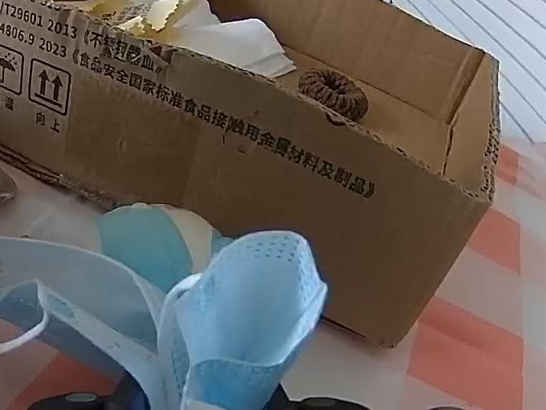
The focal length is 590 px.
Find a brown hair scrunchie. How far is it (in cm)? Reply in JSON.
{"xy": [332, 88], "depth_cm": 35.4}
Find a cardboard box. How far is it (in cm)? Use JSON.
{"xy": [114, 117], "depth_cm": 21.4}
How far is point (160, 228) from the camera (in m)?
0.177
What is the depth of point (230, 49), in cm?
34.1
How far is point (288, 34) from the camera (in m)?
0.413
